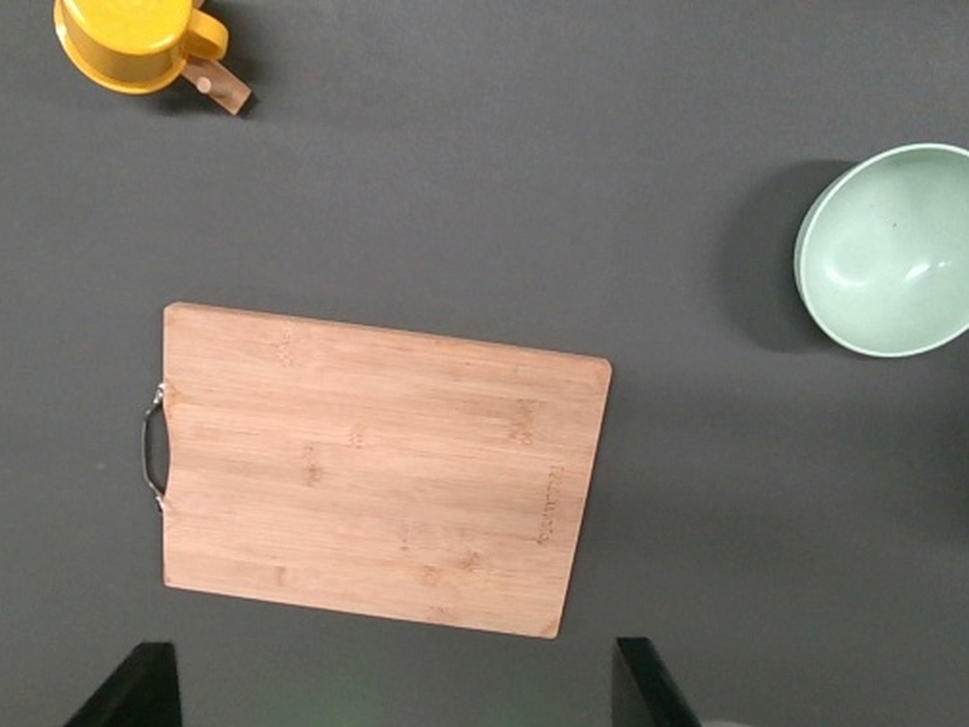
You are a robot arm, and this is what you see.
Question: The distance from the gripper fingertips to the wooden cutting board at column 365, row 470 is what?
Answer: 0.415 m.

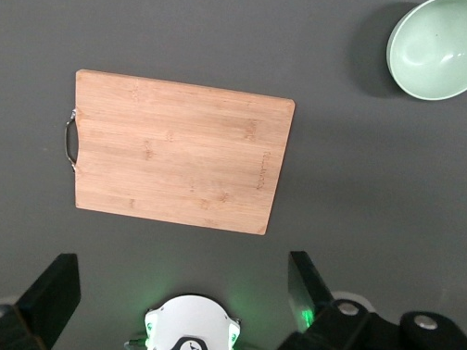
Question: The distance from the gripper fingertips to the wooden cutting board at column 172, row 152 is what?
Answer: 0.412 m.

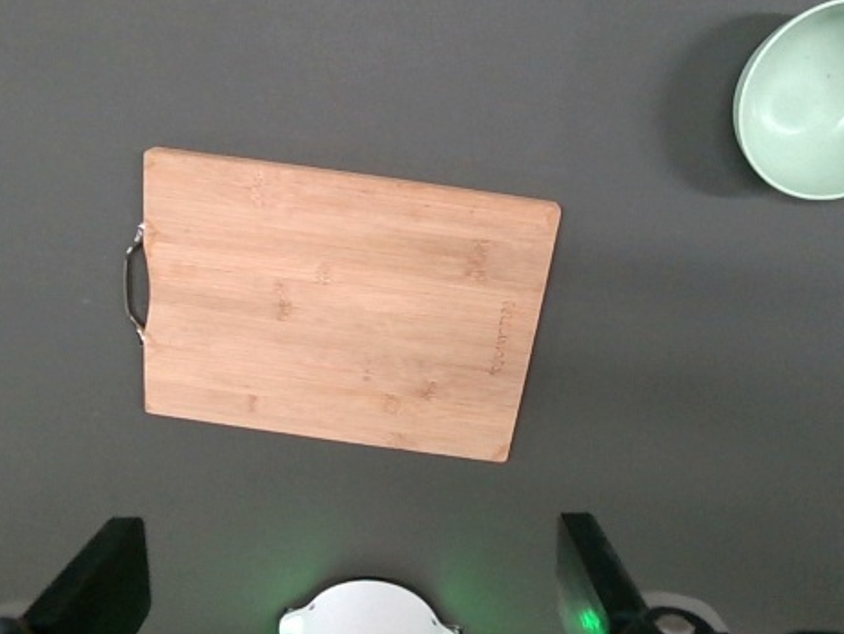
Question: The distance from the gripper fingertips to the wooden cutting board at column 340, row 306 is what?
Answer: 0.429 m.

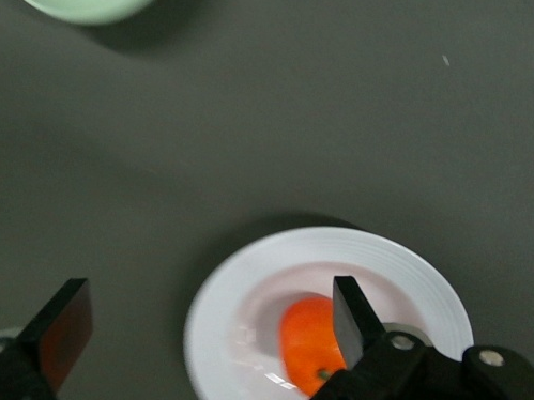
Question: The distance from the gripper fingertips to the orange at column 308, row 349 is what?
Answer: 0.182 m.

